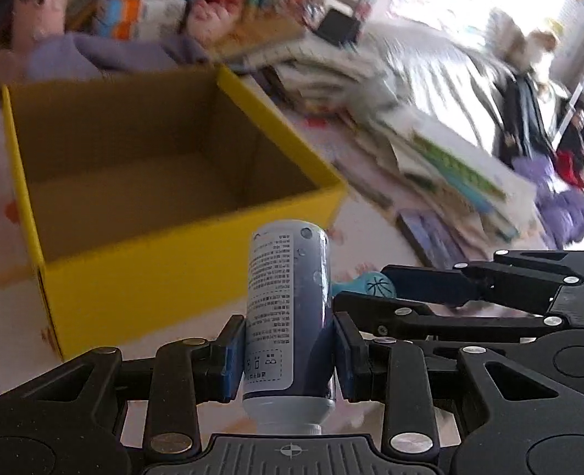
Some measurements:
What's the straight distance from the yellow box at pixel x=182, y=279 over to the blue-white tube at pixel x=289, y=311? 163 mm.
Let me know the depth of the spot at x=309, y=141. 616 mm.
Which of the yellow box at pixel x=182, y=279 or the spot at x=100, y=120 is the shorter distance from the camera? The yellow box at pixel x=182, y=279.
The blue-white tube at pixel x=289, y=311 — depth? 135 mm.
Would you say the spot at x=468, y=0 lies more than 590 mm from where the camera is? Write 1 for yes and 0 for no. 1
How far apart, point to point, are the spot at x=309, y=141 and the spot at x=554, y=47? 2029 mm.
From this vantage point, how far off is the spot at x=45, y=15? 450 mm.
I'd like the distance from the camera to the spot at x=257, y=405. 124 mm.
